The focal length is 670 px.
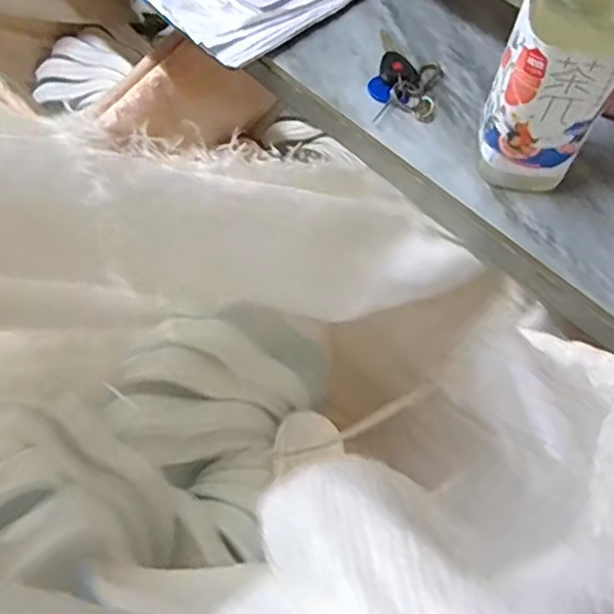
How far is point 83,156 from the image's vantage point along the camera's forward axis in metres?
0.332

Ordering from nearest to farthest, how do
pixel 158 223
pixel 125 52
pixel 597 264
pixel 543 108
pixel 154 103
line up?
1. pixel 158 223
2. pixel 543 108
3. pixel 597 264
4. pixel 154 103
5. pixel 125 52

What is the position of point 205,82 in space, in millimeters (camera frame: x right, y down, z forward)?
(-181, -399, 1142)

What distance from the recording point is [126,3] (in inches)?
60.38

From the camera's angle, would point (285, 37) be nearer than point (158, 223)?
No

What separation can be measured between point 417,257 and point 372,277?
4.9 centimetres

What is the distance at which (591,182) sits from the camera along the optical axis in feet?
1.926

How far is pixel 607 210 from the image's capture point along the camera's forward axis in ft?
1.811

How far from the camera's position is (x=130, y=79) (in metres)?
1.128

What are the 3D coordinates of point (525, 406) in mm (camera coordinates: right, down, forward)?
(201, 89, 641)

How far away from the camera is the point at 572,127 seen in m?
0.472

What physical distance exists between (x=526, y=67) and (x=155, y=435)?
53.5cm

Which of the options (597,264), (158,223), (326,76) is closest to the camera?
(158,223)

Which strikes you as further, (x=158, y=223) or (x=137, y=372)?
(x=137, y=372)

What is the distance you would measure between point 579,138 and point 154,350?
498 millimetres

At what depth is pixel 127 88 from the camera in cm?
112.6

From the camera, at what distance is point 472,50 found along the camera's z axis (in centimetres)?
62.1

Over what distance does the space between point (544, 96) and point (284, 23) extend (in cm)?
26.6

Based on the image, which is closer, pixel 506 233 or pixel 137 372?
pixel 506 233

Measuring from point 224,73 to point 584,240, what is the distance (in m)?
0.795

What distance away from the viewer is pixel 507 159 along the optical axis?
0.520 m

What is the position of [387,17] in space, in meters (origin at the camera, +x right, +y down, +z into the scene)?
(0.080, -0.284, 0.627)

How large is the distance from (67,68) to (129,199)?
1.333 metres
